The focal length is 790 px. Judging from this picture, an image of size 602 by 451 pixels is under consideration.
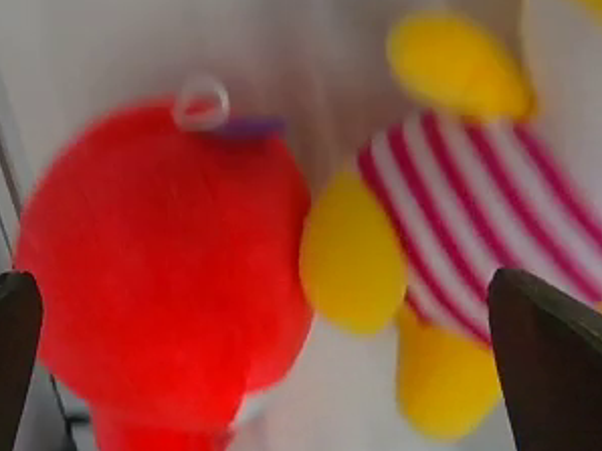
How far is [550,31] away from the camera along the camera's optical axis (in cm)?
21.6

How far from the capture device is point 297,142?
30.7cm

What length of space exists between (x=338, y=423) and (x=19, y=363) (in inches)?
9.12

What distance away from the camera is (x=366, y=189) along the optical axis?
9.23 inches

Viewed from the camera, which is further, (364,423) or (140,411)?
(364,423)

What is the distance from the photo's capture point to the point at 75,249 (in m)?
0.240

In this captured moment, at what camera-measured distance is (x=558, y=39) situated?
21.4cm

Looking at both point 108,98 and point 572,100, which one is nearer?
point 572,100

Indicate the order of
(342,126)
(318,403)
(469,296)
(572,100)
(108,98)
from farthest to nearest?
(318,403), (108,98), (342,126), (469,296), (572,100)

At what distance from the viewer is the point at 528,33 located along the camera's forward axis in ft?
0.731

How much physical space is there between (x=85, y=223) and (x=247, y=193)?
51mm

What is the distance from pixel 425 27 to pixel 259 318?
9.9cm

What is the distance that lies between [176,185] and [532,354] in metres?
0.137

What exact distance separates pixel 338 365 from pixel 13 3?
0.674ft

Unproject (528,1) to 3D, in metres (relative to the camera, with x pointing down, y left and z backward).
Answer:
(-0.063, -0.064, -0.222)

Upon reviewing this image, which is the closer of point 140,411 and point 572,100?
point 572,100

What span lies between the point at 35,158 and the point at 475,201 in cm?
20.8

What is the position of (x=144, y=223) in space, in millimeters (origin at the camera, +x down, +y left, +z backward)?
(-1, 48, -238)

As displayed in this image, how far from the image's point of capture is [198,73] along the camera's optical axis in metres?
0.309

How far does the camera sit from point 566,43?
212mm

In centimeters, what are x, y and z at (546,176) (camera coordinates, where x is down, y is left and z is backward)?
(-1.3, -6.7, -22.0)

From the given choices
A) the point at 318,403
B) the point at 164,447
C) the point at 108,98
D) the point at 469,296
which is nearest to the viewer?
the point at 469,296

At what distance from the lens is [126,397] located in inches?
9.71
